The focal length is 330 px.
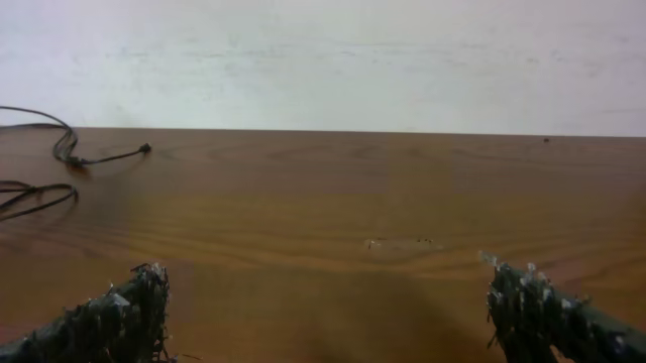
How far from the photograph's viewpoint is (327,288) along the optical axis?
30.4 cm

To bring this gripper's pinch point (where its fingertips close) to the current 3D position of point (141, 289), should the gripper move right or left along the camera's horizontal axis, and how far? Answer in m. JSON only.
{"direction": "left", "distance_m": 0.045}

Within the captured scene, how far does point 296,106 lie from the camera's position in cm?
59.9

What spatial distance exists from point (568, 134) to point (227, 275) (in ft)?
2.02

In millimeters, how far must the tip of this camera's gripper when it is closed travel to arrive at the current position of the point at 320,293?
216

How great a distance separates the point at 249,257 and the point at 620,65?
0.63 m

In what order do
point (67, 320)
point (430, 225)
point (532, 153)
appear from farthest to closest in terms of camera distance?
point (532, 153) > point (430, 225) > point (67, 320)

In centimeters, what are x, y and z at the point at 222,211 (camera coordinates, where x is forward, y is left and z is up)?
(41.2, 12.3, -3.9)

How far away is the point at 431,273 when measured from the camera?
317 millimetres

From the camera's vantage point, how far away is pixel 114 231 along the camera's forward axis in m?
0.38

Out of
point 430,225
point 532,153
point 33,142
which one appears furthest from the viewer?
point 33,142

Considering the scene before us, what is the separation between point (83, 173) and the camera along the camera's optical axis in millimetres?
501

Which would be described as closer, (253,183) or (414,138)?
(253,183)

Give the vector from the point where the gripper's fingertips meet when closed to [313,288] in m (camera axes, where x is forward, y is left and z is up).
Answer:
(0.210, 0.006, -0.067)

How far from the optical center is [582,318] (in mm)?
63

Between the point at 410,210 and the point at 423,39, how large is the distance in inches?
11.54

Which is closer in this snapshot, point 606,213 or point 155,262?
point 155,262

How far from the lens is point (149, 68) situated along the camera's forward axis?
1.943 ft

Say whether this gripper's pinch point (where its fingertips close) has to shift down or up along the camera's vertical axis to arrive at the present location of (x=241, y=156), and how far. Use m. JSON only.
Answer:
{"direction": "up", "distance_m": 0.073}

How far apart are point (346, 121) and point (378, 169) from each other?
0.15 metres

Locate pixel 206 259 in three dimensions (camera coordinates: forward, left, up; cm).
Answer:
(34.0, 11.8, -8.3)

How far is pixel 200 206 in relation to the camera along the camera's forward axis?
422 millimetres

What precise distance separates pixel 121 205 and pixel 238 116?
0.880ft

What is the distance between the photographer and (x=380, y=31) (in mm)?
524

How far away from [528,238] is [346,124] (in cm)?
35.0

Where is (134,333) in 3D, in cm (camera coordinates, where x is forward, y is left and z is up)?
(8.3, 4.7, -3.9)

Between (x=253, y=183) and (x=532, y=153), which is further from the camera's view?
(x=532, y=153)
